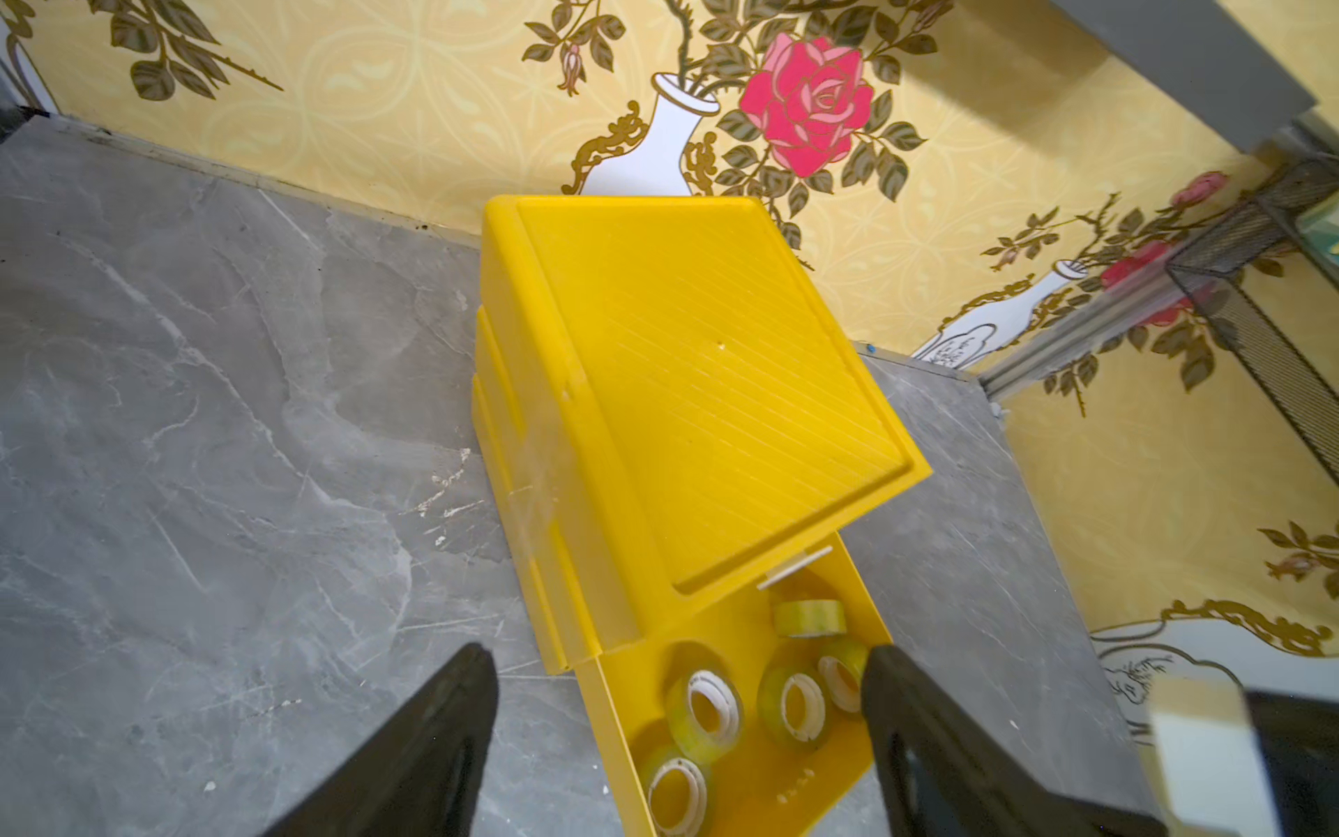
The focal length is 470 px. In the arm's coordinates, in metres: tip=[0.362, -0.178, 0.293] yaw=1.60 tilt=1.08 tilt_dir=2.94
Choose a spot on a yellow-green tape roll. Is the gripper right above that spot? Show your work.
Yellow-green tape roll: pixel (816, 617)
Going straight down, the gripper lands at: (510, 709)
Gap right in the picture ≈ 0.178 m
Gap up in the picture ≈ 0.048 m
Picture right, in the arm's axes = (cos(yaw), sin(yaw)) = (cos(1.60), sin(1.60)) = (-0.029, 1.000)
Picture up, in the arm's axes = (-sin(yaw), cos(yaw)) = (-1.000, -0.029)
Move = gap right · picture right + gap up · picture up = 0.178 · (-0.029, 1.000) + 0.048 · (-1.000, -0.029) = (-0.053, 0.177) m
New position = tip + move = (0.362, -0.178) + (-0.053, 0.177) = (0.309, -0.001) m
Length of the move = √((-0.053)² + 0.177²) = 0.185 m
Lined up (within 0.02 m)? 0.185 ≥ 0.02, so no
